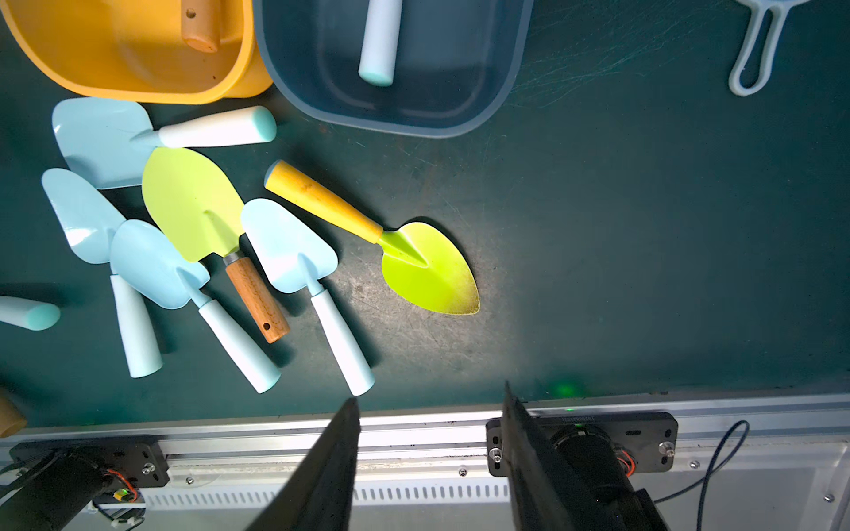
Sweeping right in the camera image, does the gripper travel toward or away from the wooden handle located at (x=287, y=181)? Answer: away from
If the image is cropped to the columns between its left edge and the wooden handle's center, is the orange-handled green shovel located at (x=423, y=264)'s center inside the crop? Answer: no
